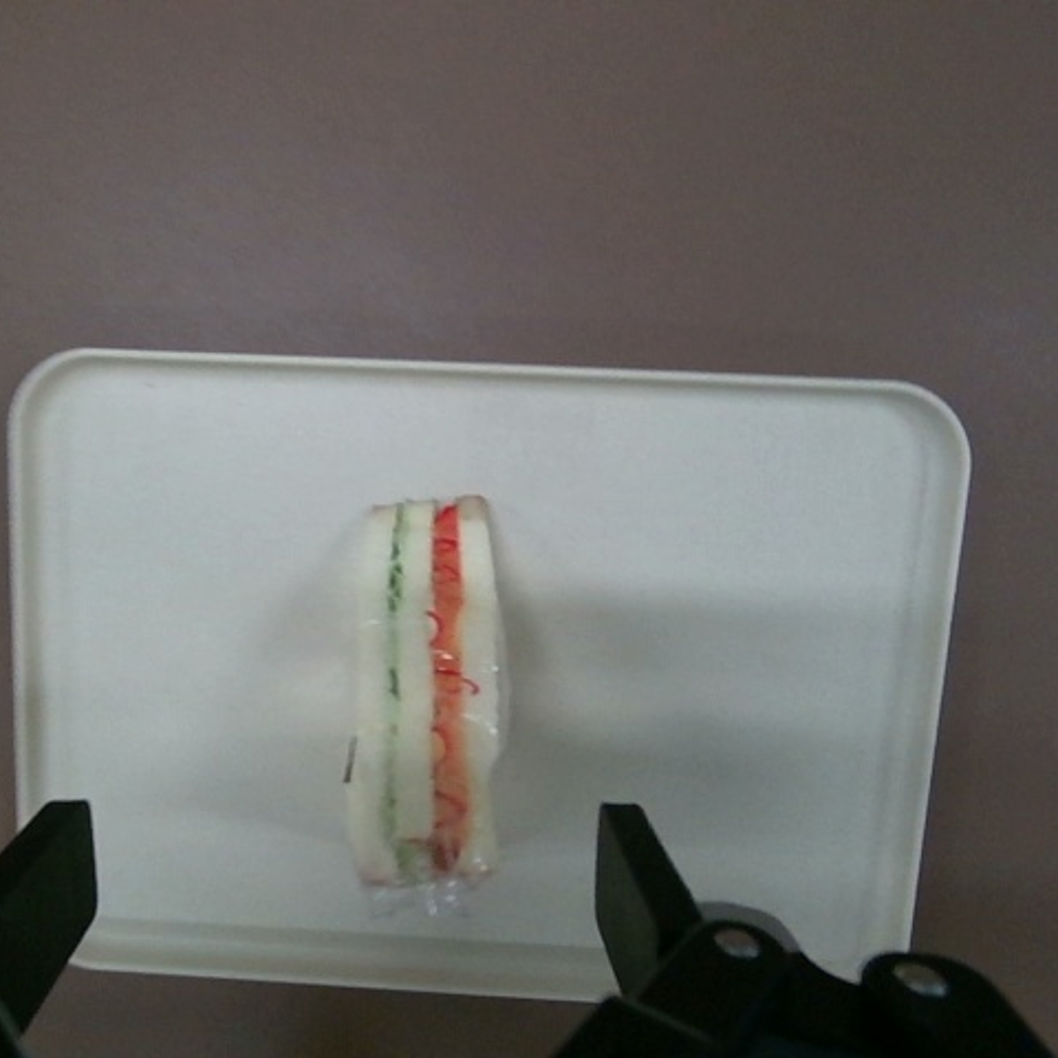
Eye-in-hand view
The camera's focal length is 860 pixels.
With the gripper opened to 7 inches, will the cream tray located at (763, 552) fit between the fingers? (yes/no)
no
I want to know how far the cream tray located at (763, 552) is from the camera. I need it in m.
Roughly 0.345 metres.
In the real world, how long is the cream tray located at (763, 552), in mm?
I'd guess 386 millimetres.
